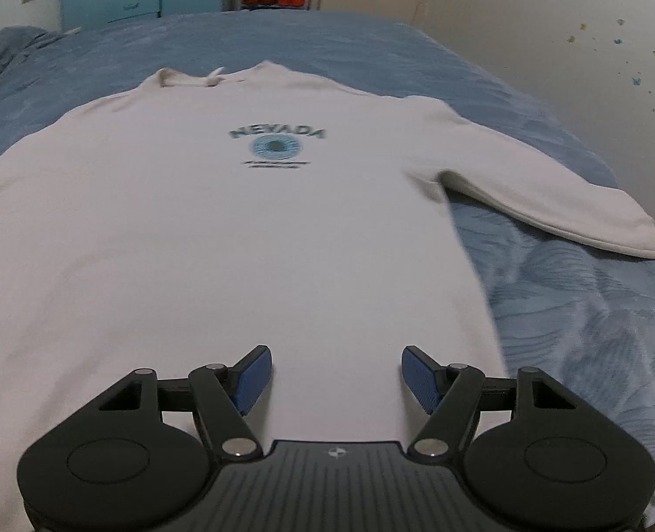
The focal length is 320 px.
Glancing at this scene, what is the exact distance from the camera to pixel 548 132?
1.270 ft

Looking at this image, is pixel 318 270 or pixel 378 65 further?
pixel 378 65

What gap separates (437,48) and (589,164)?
50.9 cm

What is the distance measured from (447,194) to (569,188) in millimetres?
154

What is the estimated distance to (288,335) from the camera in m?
0.175

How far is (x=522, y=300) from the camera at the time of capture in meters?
0.202

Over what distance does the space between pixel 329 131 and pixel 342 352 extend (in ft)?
0.727

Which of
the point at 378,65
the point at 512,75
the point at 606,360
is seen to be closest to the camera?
the point at 606,360

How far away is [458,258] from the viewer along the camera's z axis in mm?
217

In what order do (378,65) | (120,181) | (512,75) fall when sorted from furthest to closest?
(512,75) → (378,65) → (120,181)

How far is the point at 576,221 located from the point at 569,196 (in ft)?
0.121

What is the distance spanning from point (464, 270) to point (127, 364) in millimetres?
214

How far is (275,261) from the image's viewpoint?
8.02 inches

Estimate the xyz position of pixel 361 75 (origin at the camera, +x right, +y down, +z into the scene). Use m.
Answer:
(0.049, -0.281, 0.435)

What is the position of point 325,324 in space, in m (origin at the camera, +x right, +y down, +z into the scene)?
(-0.001, 0.032, 0.182)

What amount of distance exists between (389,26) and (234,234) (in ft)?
3.053

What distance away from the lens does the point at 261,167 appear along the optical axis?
259mm

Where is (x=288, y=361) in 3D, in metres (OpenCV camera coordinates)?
(-0.020, 0.049, 0.166)

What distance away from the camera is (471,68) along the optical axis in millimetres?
555

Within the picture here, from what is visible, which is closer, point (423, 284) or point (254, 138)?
point (423, 284)

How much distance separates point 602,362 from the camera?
160 mm

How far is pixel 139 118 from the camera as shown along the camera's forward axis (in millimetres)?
301

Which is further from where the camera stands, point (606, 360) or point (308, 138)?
point (308, 138)
